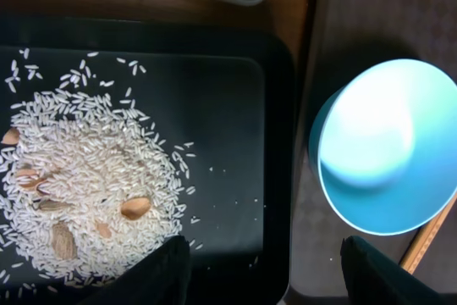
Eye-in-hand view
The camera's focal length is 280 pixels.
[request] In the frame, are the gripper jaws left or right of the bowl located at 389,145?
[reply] left
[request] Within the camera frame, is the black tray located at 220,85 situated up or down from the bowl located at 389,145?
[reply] up
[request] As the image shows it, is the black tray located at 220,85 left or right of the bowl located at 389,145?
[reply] left
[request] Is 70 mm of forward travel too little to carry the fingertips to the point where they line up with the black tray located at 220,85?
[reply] yes
